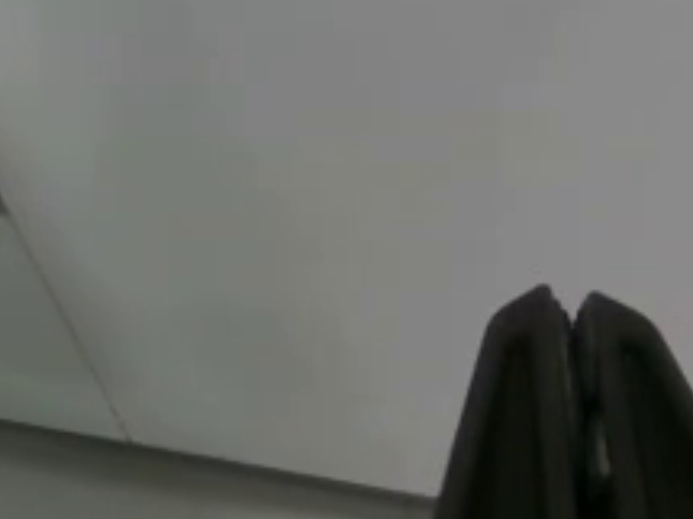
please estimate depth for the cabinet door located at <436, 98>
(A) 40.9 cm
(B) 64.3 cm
A
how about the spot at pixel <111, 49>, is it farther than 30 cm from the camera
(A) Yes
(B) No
A
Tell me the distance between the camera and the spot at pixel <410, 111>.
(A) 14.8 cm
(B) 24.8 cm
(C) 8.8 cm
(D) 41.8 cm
D
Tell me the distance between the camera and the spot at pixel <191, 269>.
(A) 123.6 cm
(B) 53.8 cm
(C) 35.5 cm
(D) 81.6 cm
B
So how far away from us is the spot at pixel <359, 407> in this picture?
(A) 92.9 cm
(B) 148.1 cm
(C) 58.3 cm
C
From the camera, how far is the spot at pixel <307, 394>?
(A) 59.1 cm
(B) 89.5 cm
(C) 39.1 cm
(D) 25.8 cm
A
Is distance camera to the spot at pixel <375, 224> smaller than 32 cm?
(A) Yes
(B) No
B
